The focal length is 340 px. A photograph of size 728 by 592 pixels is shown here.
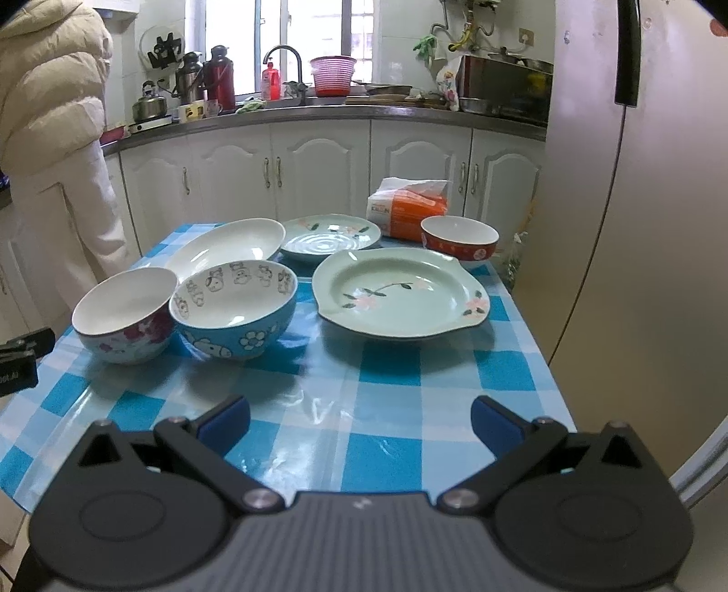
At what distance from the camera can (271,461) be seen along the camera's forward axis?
22.0 cm

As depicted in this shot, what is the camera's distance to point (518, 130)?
1.093m

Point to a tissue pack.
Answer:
[406, 206]

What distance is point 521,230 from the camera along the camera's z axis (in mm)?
1314

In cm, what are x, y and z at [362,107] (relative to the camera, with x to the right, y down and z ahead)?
(-0.4, -78.1, 108.7)

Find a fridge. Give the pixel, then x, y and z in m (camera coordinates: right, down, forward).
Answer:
(637,227), at (0.519, -0.172, 0.471)

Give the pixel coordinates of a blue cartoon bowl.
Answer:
(234,307)

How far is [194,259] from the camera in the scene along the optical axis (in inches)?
17.33

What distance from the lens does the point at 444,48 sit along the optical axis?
4.153ft

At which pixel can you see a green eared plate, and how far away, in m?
[400, 294], 0.392 m

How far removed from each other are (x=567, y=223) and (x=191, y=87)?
1.733 m

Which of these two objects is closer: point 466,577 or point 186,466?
point 466,577

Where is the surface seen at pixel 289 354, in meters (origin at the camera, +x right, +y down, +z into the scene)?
(-0.069, 0.033, 0.312)

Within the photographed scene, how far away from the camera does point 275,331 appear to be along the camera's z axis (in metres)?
0.276

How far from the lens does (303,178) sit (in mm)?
1268

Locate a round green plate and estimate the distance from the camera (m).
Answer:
(330, 237), 0.532 m

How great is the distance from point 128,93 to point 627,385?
7.792 feet

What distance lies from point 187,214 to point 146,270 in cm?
123.6

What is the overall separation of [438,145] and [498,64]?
490mm

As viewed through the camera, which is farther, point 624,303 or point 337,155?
point 337,155

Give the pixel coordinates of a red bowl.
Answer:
(459, 242)

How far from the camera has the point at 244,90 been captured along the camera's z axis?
1504 mm
